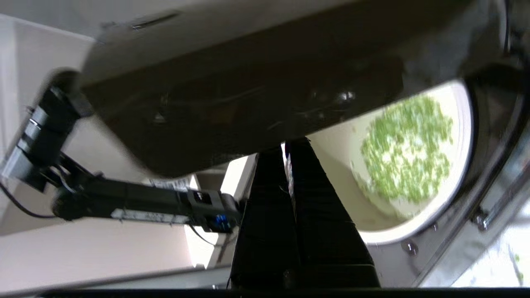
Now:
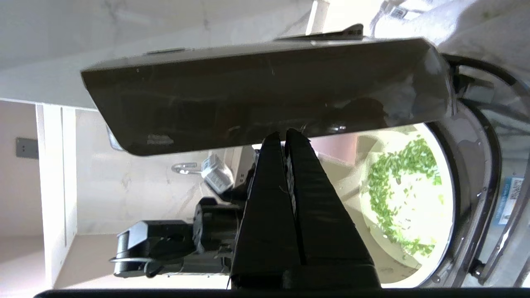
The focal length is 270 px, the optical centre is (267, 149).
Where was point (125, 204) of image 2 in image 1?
[81, 151]
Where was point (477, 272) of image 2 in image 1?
[478, 218]
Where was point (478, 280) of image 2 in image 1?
[479, 226]
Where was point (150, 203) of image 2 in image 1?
[110, 152]
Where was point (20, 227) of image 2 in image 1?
out of view
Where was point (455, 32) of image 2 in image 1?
out of view
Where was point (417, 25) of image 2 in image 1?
out of view
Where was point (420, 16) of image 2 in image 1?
out of view
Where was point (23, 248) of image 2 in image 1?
out of view
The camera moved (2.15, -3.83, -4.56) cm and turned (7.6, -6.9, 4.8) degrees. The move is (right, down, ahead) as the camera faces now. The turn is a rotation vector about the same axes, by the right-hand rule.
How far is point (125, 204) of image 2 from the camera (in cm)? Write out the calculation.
Same point in image 1: (81, 151)
Lens distortion: small
Without the rotation = (81, 151) rotated by (-7.6, 6.9, -4.8) degrees = (126, 199)
Parallax in y = 199 - 204 = -5 px, too small to triangulate
Depth by eye ≈ 146.4 cm
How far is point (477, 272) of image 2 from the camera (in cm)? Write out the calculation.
Same point in image 1: (478, 218)
Lens distortion: small
Without the rotation = (478, 218) rotated by (-7.6, 6.9, -4.8) degrees = (555, 246)
Parallax in x = 555 - 477 = 78 px
Pixels from centre = 555 - 267 = 288 px
Depth = (focal length * move right - pixels from centre * move ahead) / parallax = (270 * 2.15 - 288 * (-4.56)) / 78 = (580.5 - (-1313.28)) / 78 = 1893.78 / 78 = 24.3 cm
